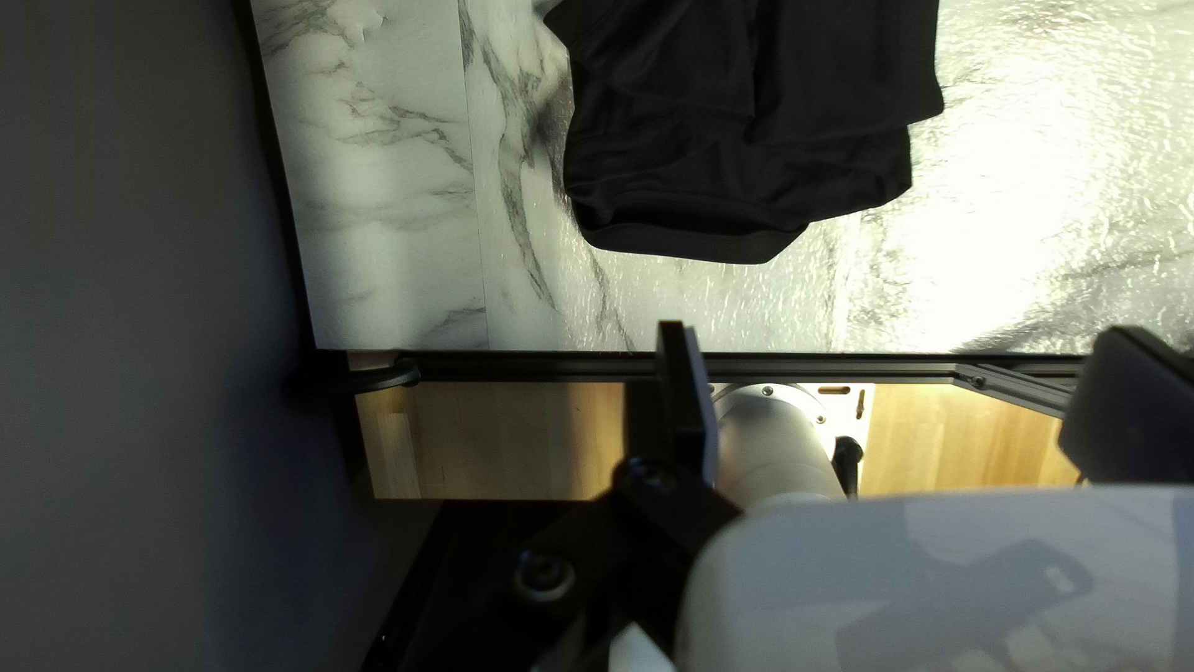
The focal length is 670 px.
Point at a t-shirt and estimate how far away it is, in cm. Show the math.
Location: (752, 99)
Endpoints: (568, 131), (907, 131)
Size in the image = 907 - 568 = 339 px
Actual size ~ 24.8 cm
Distance = focal length * actual size / size in the image = 670 * 24.8 / 339 = 49.0 cm
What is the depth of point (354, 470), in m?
0.73
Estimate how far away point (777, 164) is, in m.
0.51
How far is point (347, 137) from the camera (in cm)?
53.4
